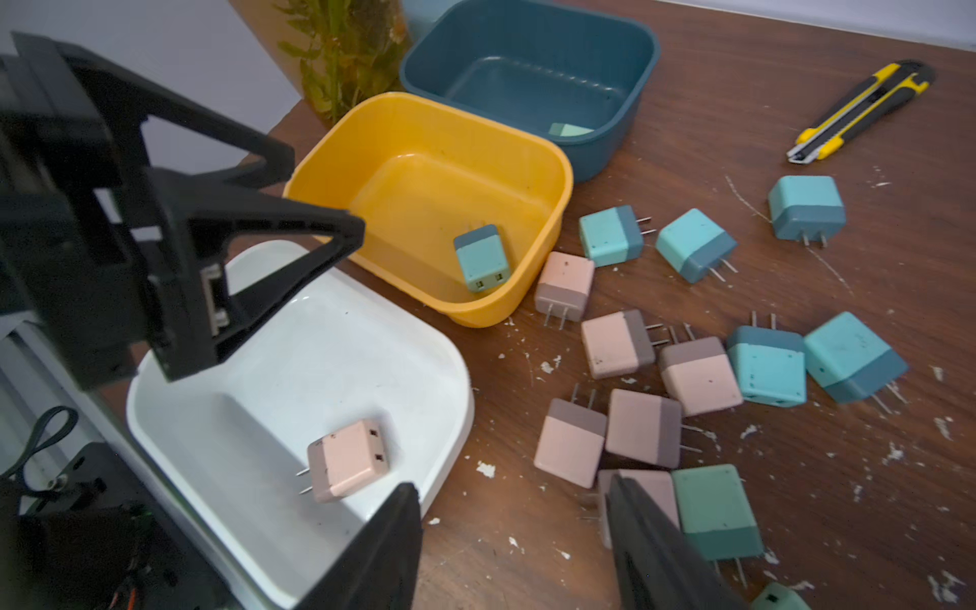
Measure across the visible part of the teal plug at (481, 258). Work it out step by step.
Real size ≈ 4.1 cm
Opposite edges: (460, 265), (504, 251)
Size in pixels = √((504 − 460)² + (265 − 251)²) = 46 px
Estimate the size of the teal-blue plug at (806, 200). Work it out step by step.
Real size ≈ 5.9 cm
Opposite edges: (806, 176), (806, 245)
Size in pixels = 245 − 176 = 69 px
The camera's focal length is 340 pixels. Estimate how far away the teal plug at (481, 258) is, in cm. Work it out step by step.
Distance = focal length × real size / size in pixels = 340 × 4.1 / 46 = 30.3 cm
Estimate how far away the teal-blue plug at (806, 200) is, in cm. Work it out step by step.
Distance = focal length × real size / size in pixels = 340 × 5.9 / 69 = 29.1 cm
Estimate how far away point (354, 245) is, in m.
0.177
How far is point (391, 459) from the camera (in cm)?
27.4
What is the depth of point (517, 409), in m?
0.280
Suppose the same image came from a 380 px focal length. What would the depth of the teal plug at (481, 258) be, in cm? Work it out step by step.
Distance = focal length × real size / size in pixels = 380 × 4.1 / 46 = 33.9 cm
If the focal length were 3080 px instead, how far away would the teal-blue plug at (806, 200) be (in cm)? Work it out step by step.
Distance = focal length × real size / size in pixels = 3080 × 5.9 / 69 = 263.4 cm
